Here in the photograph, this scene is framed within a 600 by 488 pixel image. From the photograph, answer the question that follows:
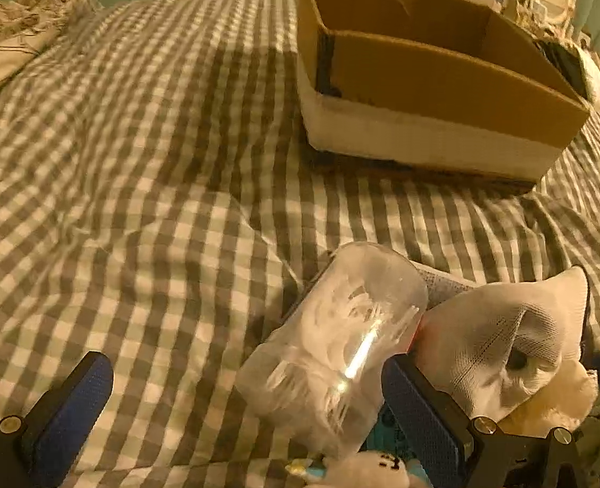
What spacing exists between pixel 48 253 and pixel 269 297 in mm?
149

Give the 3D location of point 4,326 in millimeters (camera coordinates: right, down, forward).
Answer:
(-155, 43, 117)

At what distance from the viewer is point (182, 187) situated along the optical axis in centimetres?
20.8

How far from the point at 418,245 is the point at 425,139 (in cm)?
7.0

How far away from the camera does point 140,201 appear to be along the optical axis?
0.19 meters

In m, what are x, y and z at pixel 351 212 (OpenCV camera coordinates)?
(0.035, -0.021, 0.222)

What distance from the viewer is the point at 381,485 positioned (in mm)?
99

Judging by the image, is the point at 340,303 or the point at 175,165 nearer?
the point at 340,303

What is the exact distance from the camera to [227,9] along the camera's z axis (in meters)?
0.37

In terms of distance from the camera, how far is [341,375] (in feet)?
0.41

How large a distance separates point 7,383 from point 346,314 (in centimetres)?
17.1

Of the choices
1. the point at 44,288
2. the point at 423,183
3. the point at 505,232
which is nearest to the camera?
the point at 44,288

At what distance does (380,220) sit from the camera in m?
0.22

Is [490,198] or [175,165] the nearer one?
[175,165]

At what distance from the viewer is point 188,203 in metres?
0.20

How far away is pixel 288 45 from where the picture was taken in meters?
0.32

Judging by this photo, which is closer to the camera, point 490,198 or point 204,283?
point 204,283

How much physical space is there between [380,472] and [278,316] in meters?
0.09

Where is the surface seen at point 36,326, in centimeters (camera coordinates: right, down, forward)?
(-13.1, 4.1, 12.2)

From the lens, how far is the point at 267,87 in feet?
0.92

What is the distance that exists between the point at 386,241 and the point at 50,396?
201mm

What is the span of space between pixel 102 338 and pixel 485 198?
288 mm

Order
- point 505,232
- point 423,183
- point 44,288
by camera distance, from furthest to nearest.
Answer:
point 423,183 > point 505,232 > point 44,288
